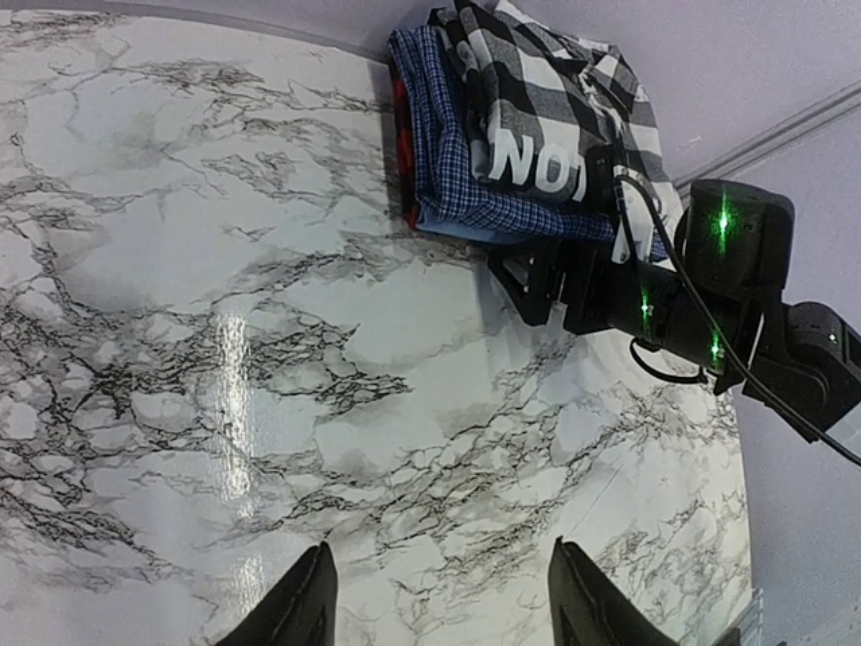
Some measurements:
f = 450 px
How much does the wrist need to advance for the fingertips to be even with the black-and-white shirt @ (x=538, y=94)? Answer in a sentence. Counting only the direction the gripper points, the black-and-white shirt @ (x=538, y=94) is ahead of the jaw tips by 29 cm.
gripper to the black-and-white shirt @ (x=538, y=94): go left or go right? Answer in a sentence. To line up with the black-and-white shirt @ (x=538, y=94), the gripper must shift right.
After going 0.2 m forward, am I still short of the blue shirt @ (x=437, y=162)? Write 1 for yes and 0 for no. 1
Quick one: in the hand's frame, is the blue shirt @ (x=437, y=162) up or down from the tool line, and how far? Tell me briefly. You'd move 7 cm up.
